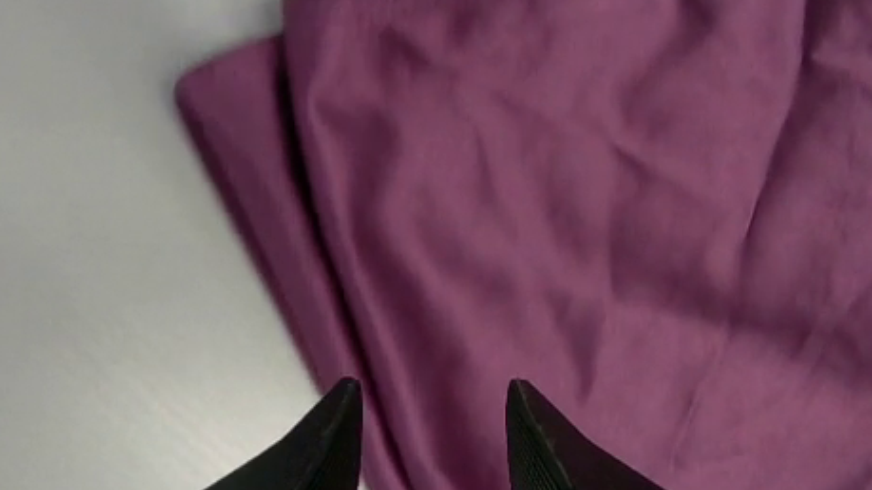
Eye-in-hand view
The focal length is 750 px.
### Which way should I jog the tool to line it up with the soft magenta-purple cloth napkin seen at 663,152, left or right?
right

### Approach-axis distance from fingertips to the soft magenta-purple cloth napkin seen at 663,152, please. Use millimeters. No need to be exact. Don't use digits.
one hundred four millimetres

